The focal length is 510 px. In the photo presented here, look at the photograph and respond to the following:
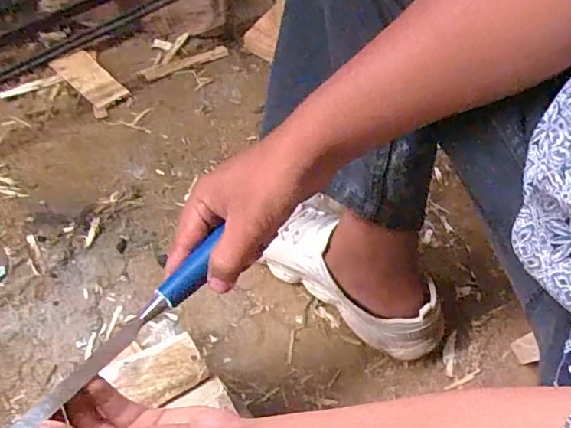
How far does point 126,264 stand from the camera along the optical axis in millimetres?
652

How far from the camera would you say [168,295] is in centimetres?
36.2

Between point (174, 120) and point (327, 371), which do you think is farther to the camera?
point (174, 120)

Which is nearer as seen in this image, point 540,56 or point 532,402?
point 532,402

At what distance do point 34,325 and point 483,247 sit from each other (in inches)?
22.12

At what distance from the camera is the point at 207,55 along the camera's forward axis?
2.678 feet

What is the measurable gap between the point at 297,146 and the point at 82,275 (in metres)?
0.417

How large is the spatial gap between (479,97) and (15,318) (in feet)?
1.885

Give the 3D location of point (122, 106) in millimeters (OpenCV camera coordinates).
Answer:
(-242, -159, 773)

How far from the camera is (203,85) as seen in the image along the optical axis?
798mm

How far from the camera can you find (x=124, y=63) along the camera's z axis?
811 mm

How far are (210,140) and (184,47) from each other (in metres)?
0.185

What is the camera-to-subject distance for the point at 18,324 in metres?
0.621

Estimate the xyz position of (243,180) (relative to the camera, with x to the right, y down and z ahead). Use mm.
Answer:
(-29, -23, 358)

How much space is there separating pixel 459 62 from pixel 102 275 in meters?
0.502

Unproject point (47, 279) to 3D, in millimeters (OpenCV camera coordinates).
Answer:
(-297, 82, 646)

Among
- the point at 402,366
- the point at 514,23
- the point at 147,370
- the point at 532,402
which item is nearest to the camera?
the point at 532,402

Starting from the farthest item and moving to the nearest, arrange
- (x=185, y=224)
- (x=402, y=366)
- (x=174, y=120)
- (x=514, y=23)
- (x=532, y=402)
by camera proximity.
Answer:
(x=174, y=120) → (x=402, y=366) → (x=185, y=224) → (x=514, y=23) → (x=532, y=402)

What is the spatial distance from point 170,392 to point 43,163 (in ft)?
1.447

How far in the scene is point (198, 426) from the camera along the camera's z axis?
330mm

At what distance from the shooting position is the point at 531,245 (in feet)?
0.994

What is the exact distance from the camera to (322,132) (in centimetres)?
34.0

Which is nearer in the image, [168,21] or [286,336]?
[286,336]
